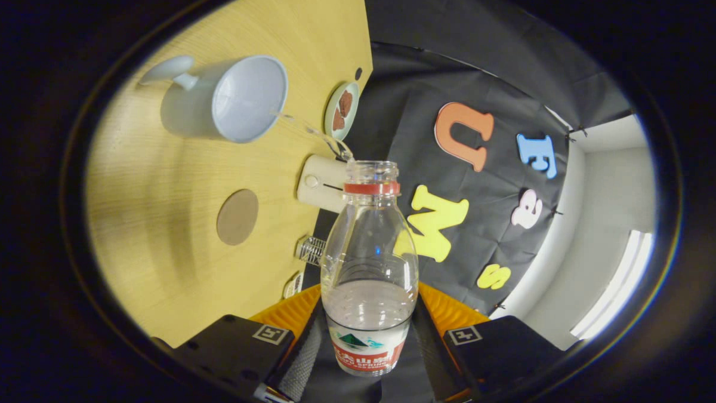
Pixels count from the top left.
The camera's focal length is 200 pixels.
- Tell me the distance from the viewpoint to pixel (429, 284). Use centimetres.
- 88.4 centimetres
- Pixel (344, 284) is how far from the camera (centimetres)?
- 9.3 centimetres
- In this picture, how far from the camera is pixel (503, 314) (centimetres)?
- 98.4 centimetres
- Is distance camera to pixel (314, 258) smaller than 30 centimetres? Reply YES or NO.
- NO
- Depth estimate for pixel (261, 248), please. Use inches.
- 15.9 inches
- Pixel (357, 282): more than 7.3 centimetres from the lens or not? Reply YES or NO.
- YES
